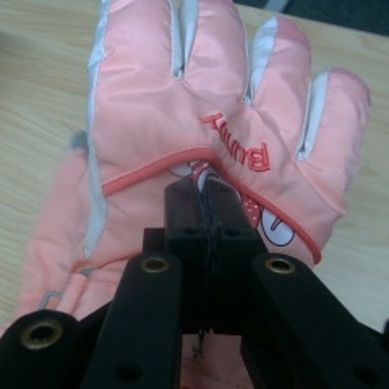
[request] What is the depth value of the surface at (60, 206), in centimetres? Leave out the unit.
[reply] 27.9
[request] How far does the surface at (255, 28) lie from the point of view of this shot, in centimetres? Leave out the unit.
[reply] 42.0
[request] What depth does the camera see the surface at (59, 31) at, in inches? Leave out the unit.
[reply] 15.8
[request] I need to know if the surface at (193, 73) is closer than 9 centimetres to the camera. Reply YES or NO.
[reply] NO
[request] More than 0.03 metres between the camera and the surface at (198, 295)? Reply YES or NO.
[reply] YES
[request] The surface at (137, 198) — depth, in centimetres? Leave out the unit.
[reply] 13.4
